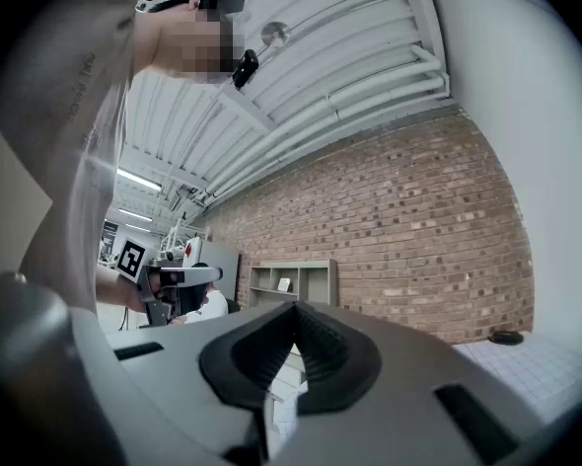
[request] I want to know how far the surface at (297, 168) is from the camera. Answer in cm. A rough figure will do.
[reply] 170 centimetres
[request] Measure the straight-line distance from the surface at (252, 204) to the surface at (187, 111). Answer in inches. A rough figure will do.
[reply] 62 inches
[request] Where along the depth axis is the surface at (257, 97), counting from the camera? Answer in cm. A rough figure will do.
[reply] 128 centimetres
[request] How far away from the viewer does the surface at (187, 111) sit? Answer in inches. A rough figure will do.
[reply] 53 inches
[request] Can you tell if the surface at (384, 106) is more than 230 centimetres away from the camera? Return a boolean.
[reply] false
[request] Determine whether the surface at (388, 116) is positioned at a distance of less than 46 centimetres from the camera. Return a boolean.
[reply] false
